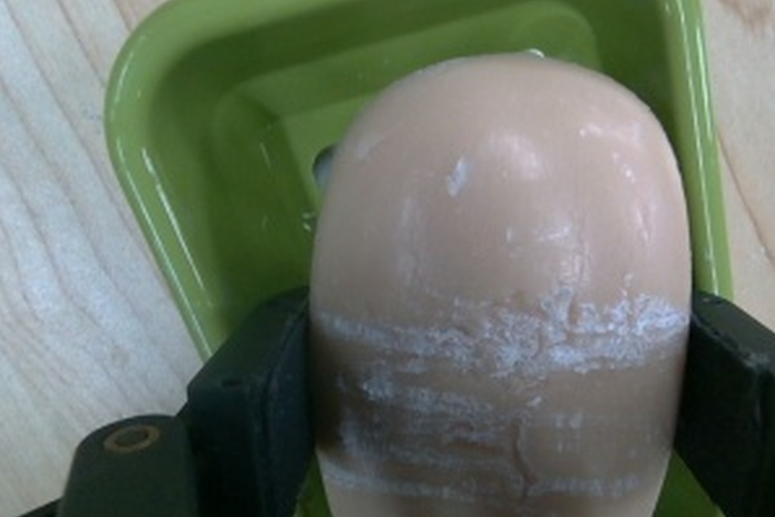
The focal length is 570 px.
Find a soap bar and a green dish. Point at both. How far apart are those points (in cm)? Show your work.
Soap bar: pixel (500, 261), depth ≈ 7.0 cm
Green dish: pixel (248, 74), depth ≈ 9.9 cm
Difference across the image ≈ 5.5 cm
Depth difference = 9.9 − 7.0 = 2.9 cm
Distance = √(difference across the image² + depth difference²) = √(5.5² + 2.9²) = 6.2 cm
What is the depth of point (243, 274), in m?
0.105
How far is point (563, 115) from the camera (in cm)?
7.0
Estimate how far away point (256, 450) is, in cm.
6.8
